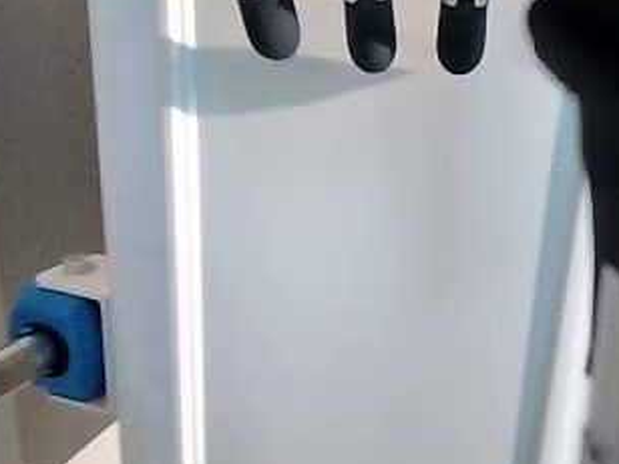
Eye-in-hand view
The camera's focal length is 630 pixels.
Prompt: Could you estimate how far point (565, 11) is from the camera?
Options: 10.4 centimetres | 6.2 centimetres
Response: 6.2 centimetres

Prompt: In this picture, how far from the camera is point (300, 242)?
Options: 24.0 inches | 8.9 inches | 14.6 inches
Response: 8.9 inches

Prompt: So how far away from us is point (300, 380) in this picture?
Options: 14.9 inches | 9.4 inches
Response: 9.4 inches

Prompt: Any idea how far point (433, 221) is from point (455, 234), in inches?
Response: 0.3 inches.

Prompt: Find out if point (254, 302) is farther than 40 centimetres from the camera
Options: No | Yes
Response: No

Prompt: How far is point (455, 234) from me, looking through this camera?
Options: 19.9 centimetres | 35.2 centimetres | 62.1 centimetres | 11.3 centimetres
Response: 19.9 centimetres

